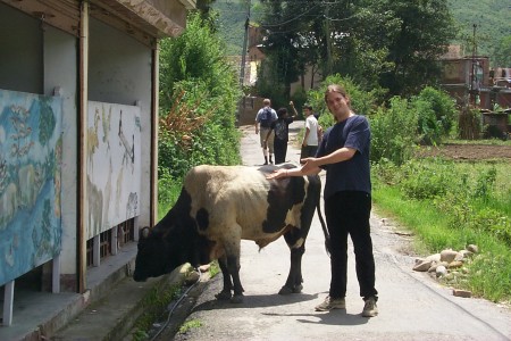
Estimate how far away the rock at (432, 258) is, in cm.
1152.0
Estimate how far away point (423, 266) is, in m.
11.273
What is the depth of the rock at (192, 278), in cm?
1136.7
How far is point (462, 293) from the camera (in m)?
9.430
